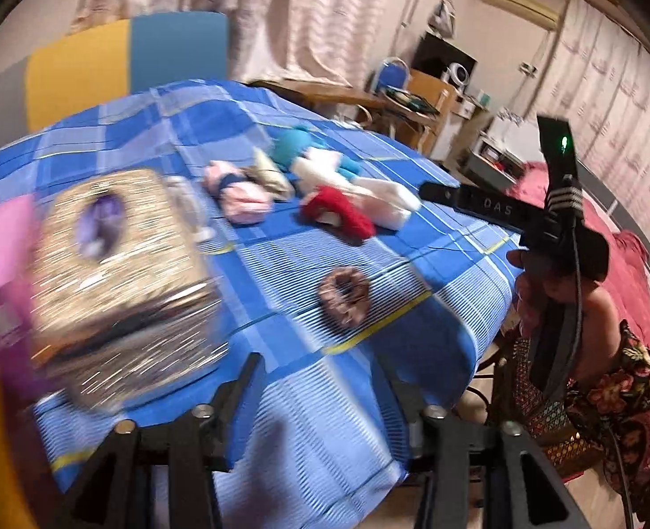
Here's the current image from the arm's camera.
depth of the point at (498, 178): 208.3 cm.
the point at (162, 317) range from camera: 11.7 cm.
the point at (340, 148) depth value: 56.0 cm.
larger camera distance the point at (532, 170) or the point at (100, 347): The point at (532, 170).
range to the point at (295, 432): 16.8 cm.
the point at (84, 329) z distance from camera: 9.0 cm.
